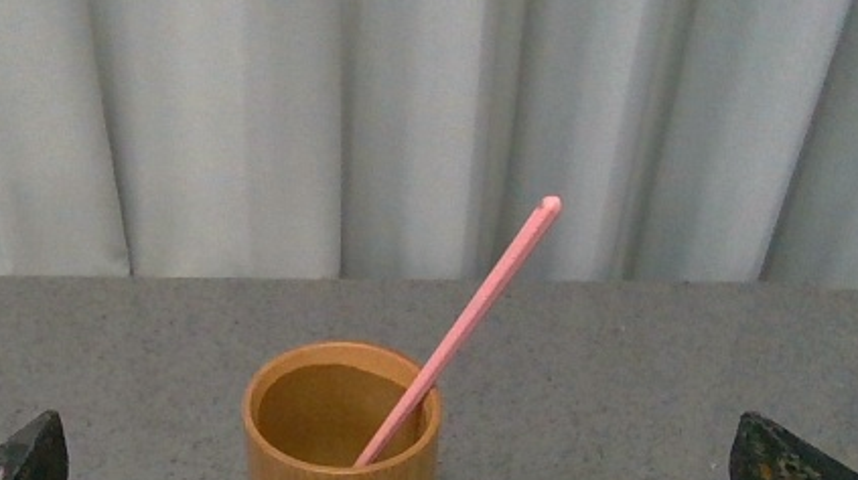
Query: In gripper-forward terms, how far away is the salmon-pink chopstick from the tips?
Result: ~19.3 centimeters.
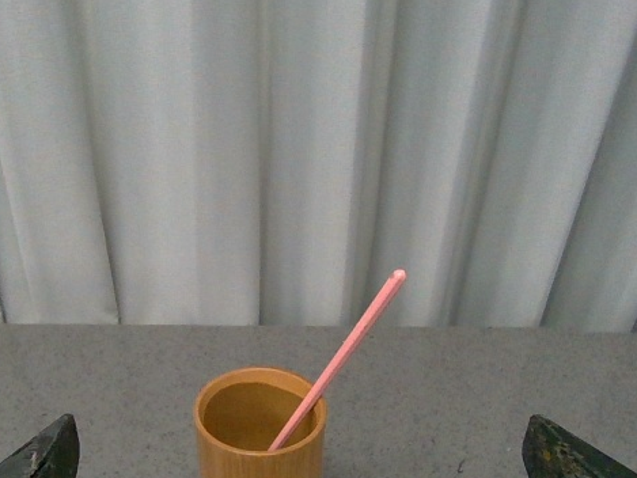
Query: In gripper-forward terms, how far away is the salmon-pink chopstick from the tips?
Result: ~19.6 centimeters.
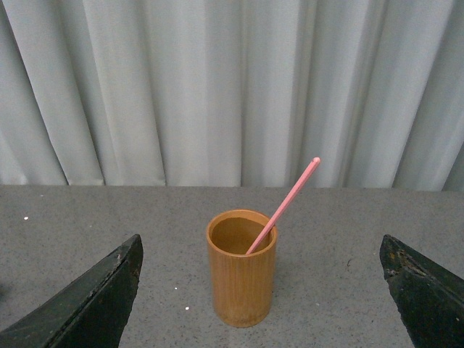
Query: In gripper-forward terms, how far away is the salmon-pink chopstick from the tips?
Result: ~18.8 centimeters.
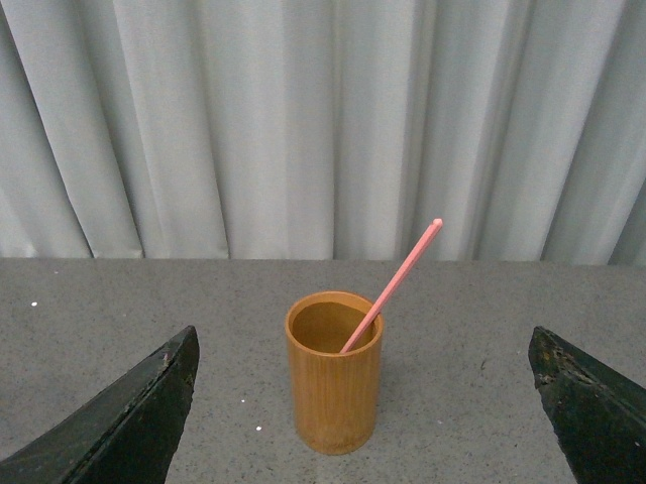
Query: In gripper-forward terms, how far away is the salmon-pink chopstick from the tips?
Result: ~19.0 centimeters.
